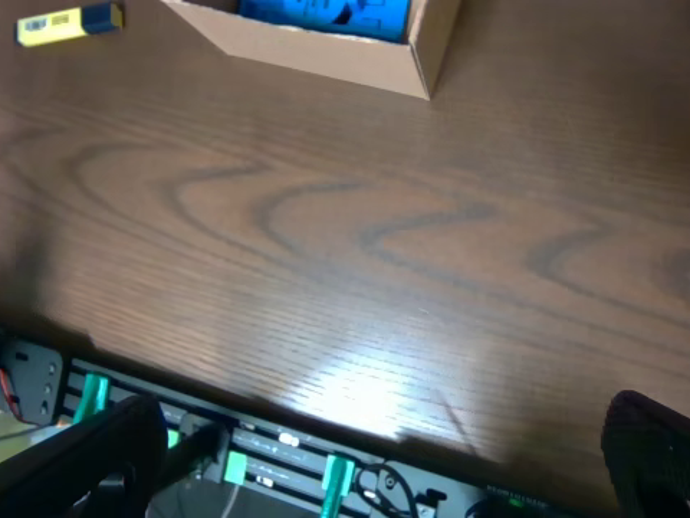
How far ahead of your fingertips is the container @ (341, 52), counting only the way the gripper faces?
29.2 cm
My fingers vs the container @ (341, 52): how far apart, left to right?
2.9 cm to the left
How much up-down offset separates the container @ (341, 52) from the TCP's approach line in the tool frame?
6.6 cm up
